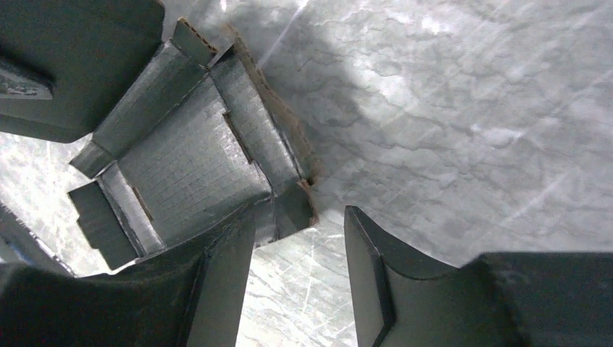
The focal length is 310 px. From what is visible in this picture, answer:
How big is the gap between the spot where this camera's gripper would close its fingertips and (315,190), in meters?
0.02

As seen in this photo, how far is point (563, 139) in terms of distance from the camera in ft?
0.36

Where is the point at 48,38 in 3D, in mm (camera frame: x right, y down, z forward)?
(-125, -63, 147)

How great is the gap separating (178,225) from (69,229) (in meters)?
0.19

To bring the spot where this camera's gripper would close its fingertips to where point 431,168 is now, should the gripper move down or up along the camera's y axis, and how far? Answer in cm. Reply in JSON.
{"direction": "up", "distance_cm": 2.0}

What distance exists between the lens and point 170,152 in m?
0.20

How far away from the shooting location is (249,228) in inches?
5.29

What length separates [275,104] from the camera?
0.491 feet

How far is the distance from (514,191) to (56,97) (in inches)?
9.50

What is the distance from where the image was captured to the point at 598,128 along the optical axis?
0.10 meters

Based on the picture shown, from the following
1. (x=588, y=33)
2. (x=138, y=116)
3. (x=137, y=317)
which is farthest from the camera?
(x=138, y=116)

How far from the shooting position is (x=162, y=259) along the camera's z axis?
0.08 metres

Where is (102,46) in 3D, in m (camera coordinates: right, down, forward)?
(-0.105, -0.063, 0.156)

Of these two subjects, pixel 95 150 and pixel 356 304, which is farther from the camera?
pixel 95 150

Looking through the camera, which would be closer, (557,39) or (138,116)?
(557,39)

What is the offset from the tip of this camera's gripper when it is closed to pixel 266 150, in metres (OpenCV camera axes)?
(-0.017, -0.029, 0.005)

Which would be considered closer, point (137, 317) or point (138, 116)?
point (137, 317)

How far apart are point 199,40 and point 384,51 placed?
0.09 meters

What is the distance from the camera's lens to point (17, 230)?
1.305 feet

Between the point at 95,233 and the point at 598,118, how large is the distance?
1.032 ft

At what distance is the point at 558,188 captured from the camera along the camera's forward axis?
0.11 meters

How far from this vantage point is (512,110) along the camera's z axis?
0.371 feet

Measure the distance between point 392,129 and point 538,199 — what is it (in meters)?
0.06

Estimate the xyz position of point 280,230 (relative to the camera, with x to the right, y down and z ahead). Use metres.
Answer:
(-0.017, 0.031, 0.167)

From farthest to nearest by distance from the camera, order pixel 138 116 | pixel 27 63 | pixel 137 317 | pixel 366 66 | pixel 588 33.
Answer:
pixel 138 116 > pixel 27 63 > pixel 366 66 > pixel 588 33 > pixel 137 317

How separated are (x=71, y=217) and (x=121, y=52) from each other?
23.6 cm

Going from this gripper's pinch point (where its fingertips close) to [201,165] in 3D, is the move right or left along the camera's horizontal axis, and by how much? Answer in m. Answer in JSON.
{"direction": "left", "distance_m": 0.062}
